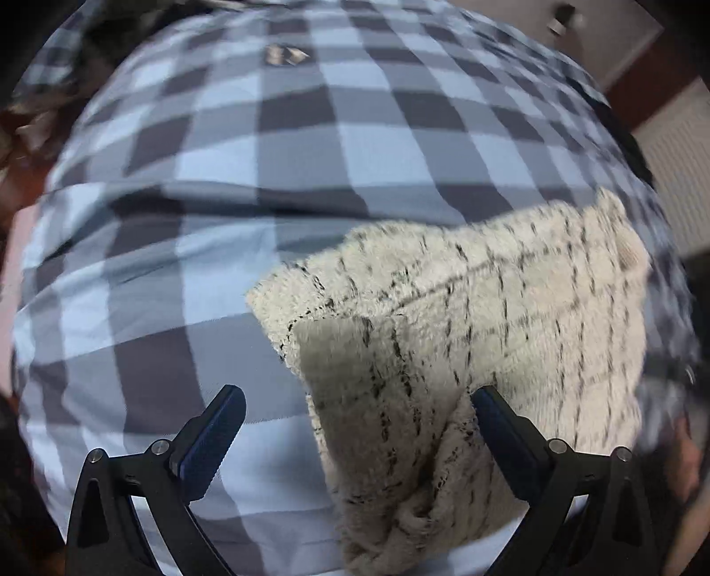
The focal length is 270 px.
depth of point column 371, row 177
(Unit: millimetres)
Close to 212 millimetres.
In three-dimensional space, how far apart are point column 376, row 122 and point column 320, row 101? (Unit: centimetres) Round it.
~6 centimetres
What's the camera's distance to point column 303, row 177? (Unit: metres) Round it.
Around 0.20 metres.
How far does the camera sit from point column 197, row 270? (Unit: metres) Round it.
0.17 metres from the camera.
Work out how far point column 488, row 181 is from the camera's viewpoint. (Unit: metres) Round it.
Approximately 0.24 metres.
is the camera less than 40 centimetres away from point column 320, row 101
Yes.
